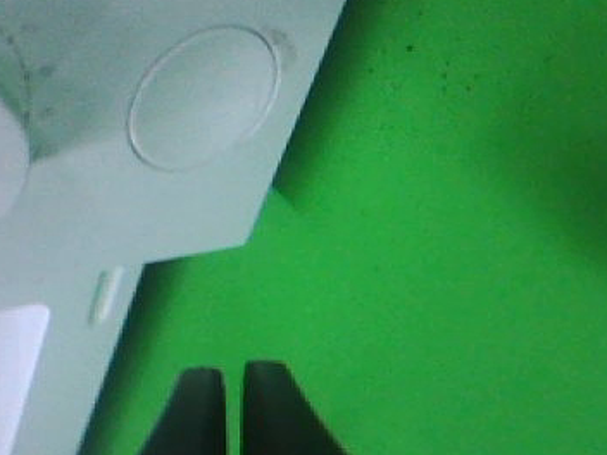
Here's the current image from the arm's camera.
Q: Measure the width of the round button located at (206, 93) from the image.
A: 3.2 cm
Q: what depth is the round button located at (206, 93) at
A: 16.2 cm
